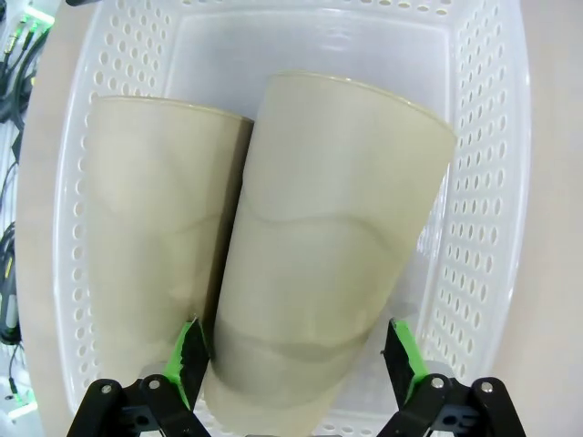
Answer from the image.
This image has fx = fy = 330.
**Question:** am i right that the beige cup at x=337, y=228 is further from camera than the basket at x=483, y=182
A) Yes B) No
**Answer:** B)

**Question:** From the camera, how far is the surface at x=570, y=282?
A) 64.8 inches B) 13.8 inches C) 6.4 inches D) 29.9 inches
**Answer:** C)

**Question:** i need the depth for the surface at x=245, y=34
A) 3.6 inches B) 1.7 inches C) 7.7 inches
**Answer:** C)

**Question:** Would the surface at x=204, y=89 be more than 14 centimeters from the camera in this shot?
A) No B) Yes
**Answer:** B)

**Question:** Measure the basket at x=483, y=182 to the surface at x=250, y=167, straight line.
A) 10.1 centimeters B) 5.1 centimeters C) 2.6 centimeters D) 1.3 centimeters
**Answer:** A)

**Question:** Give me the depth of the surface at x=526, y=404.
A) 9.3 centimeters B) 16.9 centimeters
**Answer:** B)

